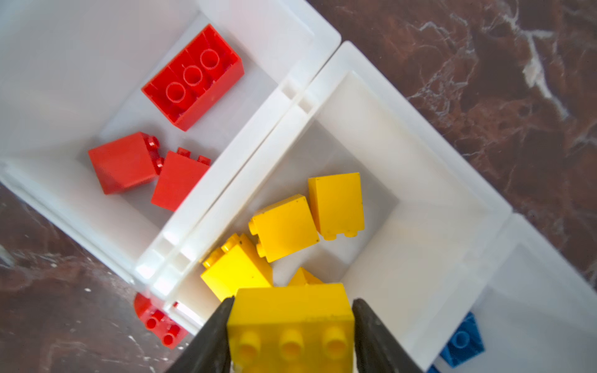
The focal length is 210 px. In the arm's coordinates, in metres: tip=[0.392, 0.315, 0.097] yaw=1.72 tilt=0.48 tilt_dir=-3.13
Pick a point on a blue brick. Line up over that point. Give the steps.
Blue brick: pixel (463, 347)
Where the gripper would land: (288, 307)
Offset right in the image ≈ 0.149 m
Offset up in the image ≈ -0.072 m
Image right, in the arm's axes = (cos(yaw), sin(yaw)) = (cos(1.72), sin(1.72)) = (-0.149, 0.989)
Image up, in the arm's axes = (-sin(yaw), cos(yaw)) = (-0.989, -0.149)
Move = offset right × image right + offset up × image up = 0.149 × (-0.149, 0.989) + (-0.072) × (-0.989, -0.149) = (0.049, 0.158) m
Target = tip + move = (0.392, 0.315) + (0.049, 0.158) = (0.441, 0.473) m
Distance to move = √(0.049² + 0.158²) = 0.165 m
Already lined up (within 0.02 m)? 0.165 ≥ 0.02, so no
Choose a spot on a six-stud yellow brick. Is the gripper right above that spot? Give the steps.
Six-stud yellow brick: pixel (291, 325)
Where the gripper would land: (288, 307)
Offset right in the image ≈ 0.000 m
Offset up in the image ≈ 0.005 m (as if seen from straight overhead; perspective puts the point's pixel below the landing spot)
Image right, in the arm's axes = (cos(yaw), sin(yaw)) = (cos(1.72), sin(1.72)) = (-0.149, 0.989)
Image up, in the arm's axes = (-sin(yaw), cos(yaw)) = (-0.989, -0.149)
Move = offset right × image right + offset up × image up = 0.000 × (-0.149, 0.989) + 0.005 × (-0.989, -0.149) = (-0.005, -0.001) m
Target = tip + move = (0.392, 0.315) + (-0.005, -0.001) = (0.387, 0.314) m
Distance to move = √((-0.005)² + (-0.001)²) = 0.005 m
Lined up (within 0.02 m)? 0.005 < 0.02, so yes
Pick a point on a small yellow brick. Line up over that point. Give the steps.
Small yellow brick: pixel (334, 192)
Where the gripper would land: (288, 307)
Offset right in the image ≈ 0.036 m
Offset up in the image ≈ 0.048 m
Image right, in the arm's axes = (cos(yaw), sin(yaw)) = (cos(1.72), sin(1.72)) = (-0.149, 0.989)
Image up, in the arm's axes = (-sin(yaw), cos(yaw)) = (-0.989, -0.149)
Move = offset right × image right + offset up × image up = 0.036 × (-0.149, 0.989) + 0.048 × (-0.989, -0.149) = (-0.053, 0.028) m
Target = tip + move = (0.392, 0.315) + (-0.053, 0.028) = (0.339, 0.343) m
Distance to move = √((-0.053)² + 0.028²) = 0.060 m
Already lined up (within 0.02 m)? 0.060 ≥ 0.02, so no
